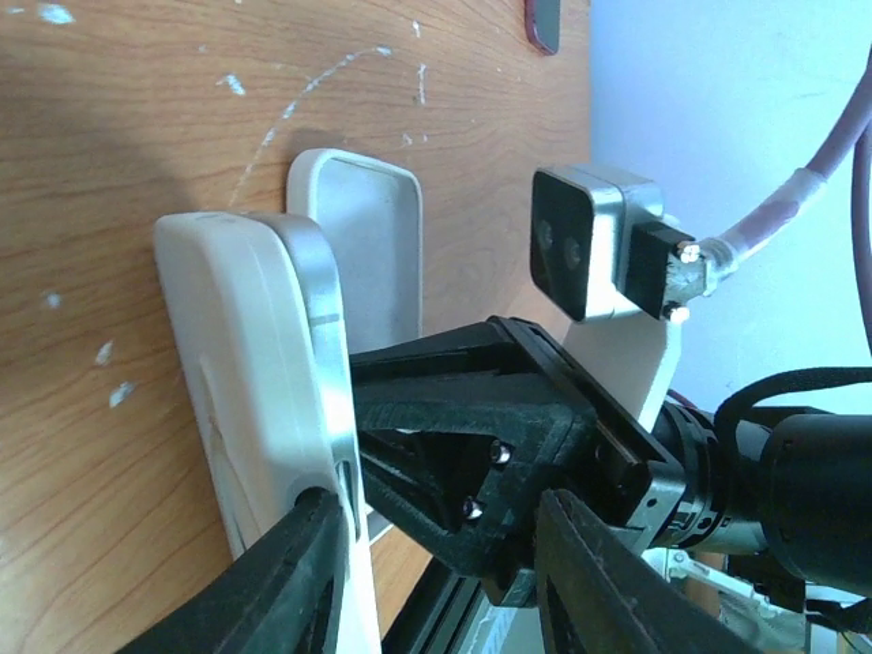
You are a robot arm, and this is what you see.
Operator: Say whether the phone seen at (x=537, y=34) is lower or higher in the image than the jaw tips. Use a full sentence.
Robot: The phone seen at (x=537, y=34) is higher in the image.
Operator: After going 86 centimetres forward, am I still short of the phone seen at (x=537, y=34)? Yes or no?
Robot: No
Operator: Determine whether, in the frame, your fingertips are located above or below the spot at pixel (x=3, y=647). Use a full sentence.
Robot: The fingertips appear above the spot at pixel (x=3, y=647) in the frame.
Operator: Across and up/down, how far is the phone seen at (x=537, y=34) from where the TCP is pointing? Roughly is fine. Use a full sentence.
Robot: To line the gripper up with the phone seen at (x=537, y=34), it should move 7 centimetres to the right and 11 centimetres up.
